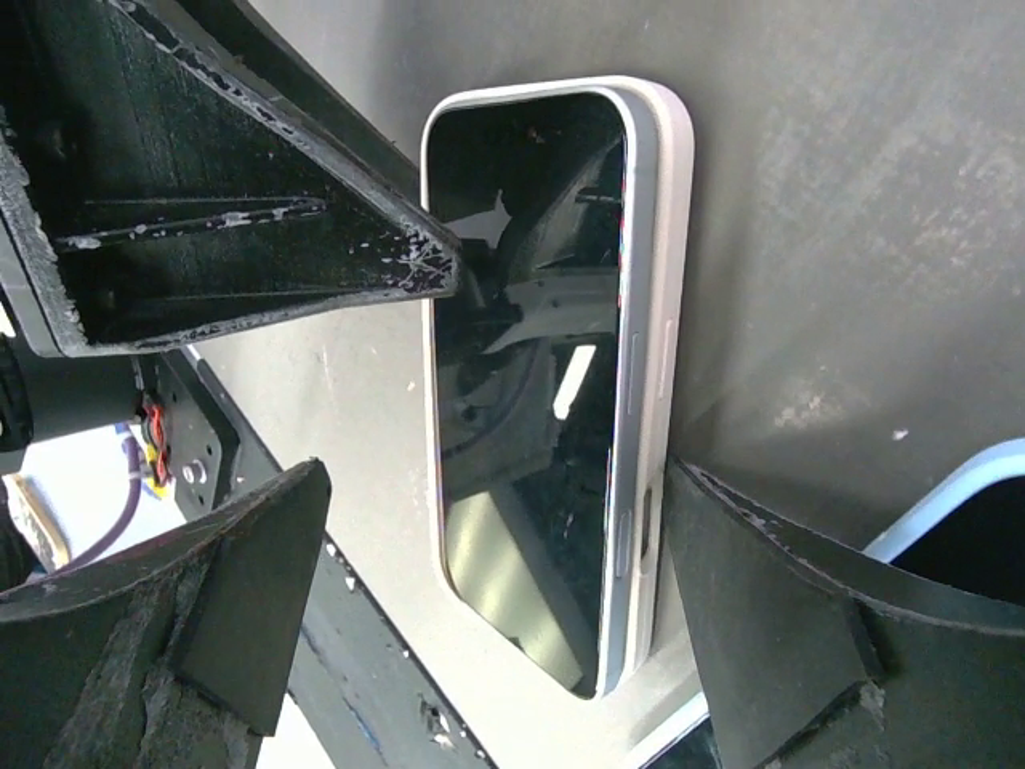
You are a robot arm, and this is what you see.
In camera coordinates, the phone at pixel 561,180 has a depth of 12.9cm.
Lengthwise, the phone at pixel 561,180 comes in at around 14.3cm.
